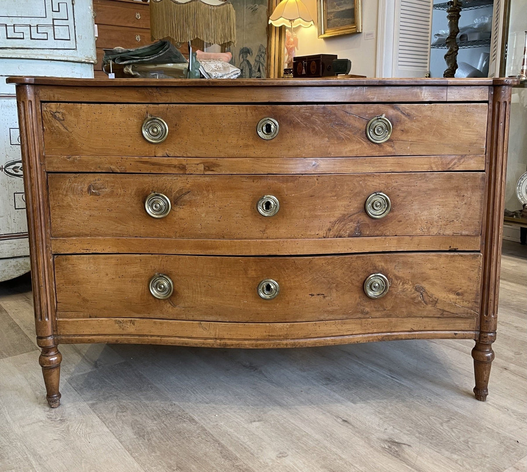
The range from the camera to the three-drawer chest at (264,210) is 1.98 m.
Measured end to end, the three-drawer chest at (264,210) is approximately 1.17 m.
